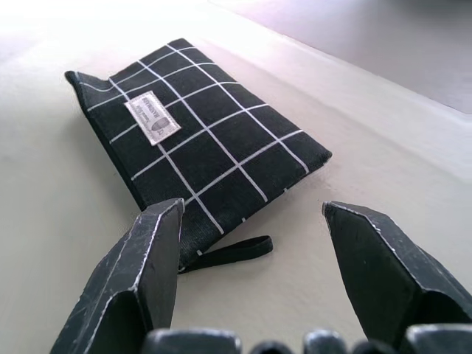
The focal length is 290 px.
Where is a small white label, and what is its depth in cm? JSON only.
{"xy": [151, 116], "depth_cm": 22.0}
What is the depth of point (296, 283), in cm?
16.1
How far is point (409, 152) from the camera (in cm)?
18.8
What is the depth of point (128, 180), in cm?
19.8
